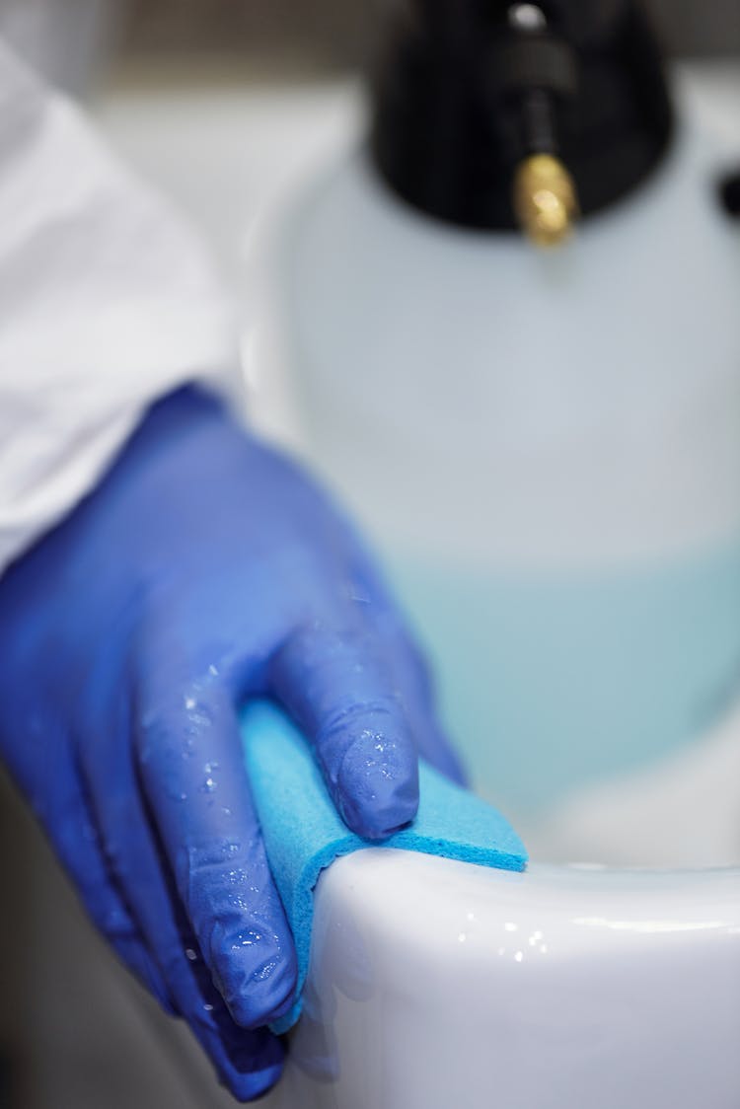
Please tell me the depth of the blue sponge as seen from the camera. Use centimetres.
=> 41.7 cm
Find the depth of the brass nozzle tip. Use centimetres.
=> 51.5 cm
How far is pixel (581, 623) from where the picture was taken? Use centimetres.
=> 59.4 cm
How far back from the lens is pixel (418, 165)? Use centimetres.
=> 60.0 cm
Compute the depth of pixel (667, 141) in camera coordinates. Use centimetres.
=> 61.1 cm
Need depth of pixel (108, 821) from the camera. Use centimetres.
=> 50.2 cm
